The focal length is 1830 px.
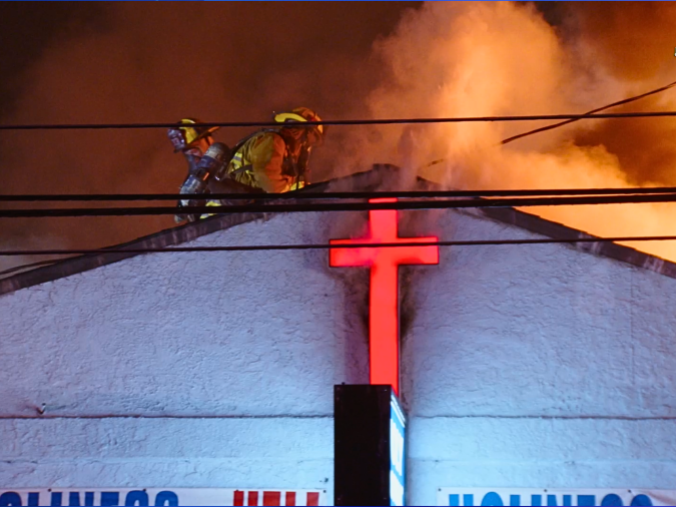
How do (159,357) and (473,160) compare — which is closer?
(159,357)

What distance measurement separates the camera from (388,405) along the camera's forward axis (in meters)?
14.6

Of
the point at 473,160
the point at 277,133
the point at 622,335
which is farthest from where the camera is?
the point at 277,133

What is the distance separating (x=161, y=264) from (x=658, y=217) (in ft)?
68.2

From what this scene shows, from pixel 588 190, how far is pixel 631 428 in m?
3.05

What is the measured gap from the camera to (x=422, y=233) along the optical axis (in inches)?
728

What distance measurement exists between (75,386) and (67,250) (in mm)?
1993

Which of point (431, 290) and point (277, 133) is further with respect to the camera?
point (277, 133)

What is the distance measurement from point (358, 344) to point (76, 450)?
9.60ft

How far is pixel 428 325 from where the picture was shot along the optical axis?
17990 mm

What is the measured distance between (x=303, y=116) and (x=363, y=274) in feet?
28.3

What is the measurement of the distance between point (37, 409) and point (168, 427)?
138 cm

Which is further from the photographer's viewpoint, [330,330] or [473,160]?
[473,160]

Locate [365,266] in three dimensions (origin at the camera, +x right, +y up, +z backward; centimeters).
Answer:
(27, -12, -1817)

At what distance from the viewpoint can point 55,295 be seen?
18.7 metres

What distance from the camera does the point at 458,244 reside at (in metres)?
17.4

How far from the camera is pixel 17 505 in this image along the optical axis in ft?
58.0

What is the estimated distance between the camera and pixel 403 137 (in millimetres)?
20352

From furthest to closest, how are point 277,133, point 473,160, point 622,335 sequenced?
point 277,133 > point 473,160 > point 622,335

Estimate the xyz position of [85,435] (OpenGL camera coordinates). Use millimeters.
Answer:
(-2461, -1773, -17908)

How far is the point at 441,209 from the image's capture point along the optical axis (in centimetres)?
1863

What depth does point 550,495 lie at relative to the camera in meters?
16.9

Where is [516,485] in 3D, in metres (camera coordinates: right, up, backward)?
(1.66, -2.16, -17.03)
